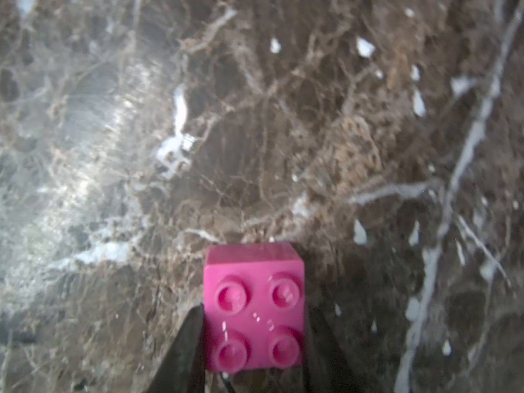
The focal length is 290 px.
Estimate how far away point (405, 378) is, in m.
0.114
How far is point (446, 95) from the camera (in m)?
0.117
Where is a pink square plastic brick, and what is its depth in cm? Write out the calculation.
Location: (254, 274)
Opposite edges: (204, 308), (304, 306)
Size in pixels = √((304 - 204)² + (308 - 306)²) = 100 px
True size ≈ 3.0 cm
Distance = focal length · true size / size in pixels = 290 · 3.0 / 100 = 8.7 cm
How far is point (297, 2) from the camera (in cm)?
11.3
